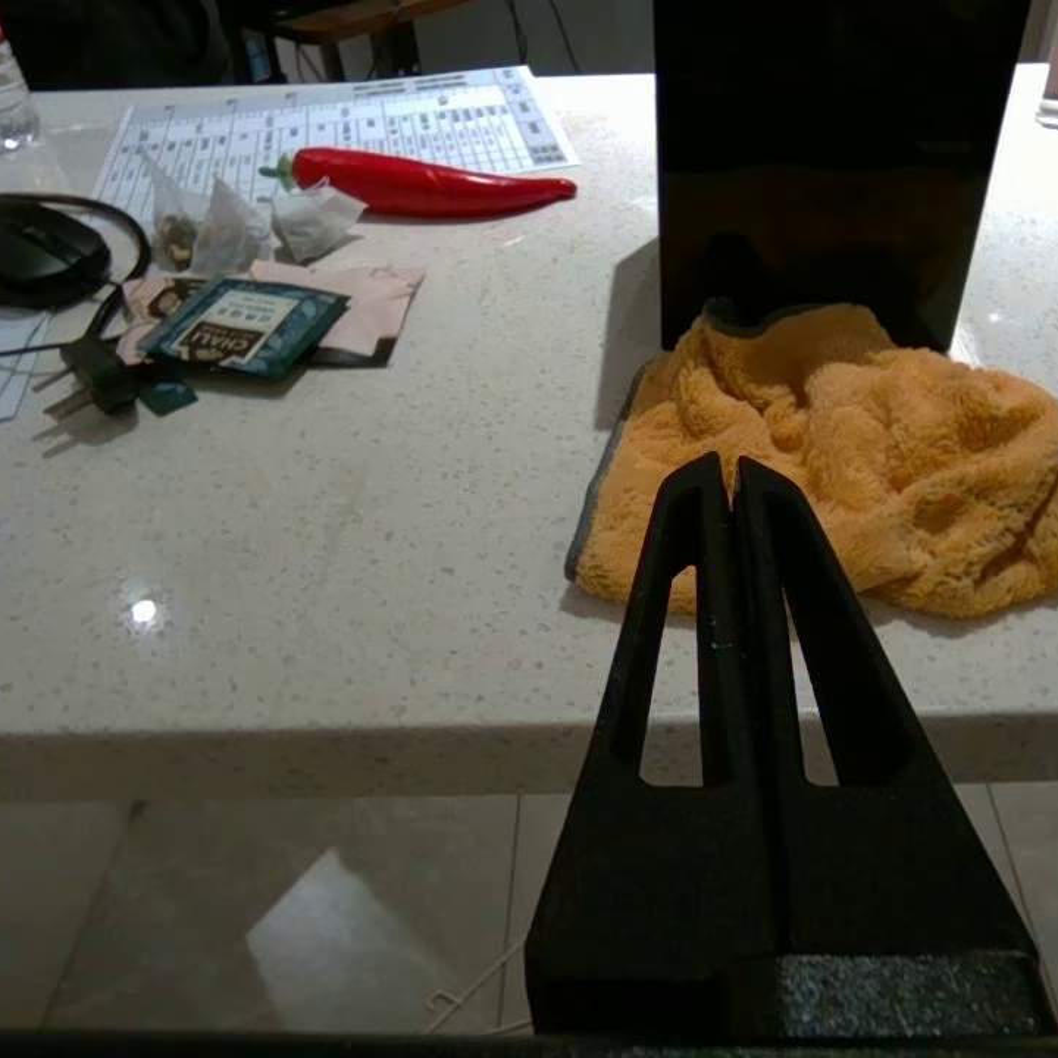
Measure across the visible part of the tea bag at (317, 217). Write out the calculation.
Real size ≈ 4.9 cm
Edge pixels: (278, 237), (356, 198)
Size in pixels = √((356 - 278)² + (237 - 198)²) = 87 px
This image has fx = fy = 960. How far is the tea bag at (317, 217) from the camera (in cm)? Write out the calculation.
Depth = focal length · real size / size in pixels = 960 · 4.9 / 87 = 54.1 cm
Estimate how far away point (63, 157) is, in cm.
64.9
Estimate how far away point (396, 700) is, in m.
0.31
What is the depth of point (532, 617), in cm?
33.0
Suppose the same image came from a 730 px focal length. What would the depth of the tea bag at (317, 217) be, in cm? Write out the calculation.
Depth = focal length · real size / size in pixels = 730 · 4.9 / 87 = 41.1 cm
